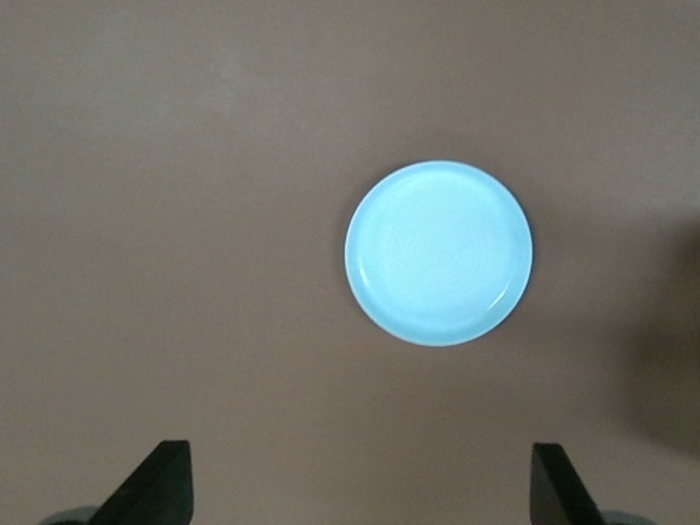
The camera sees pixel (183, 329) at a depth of 63.2 cm.
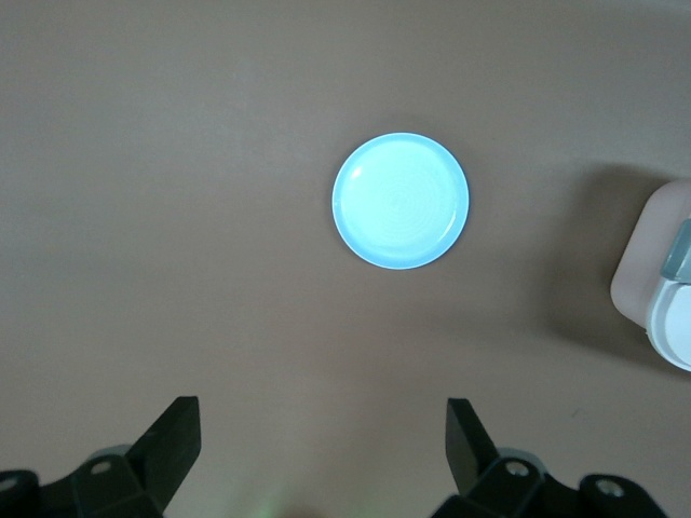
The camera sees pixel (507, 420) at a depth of 63.2 cm.
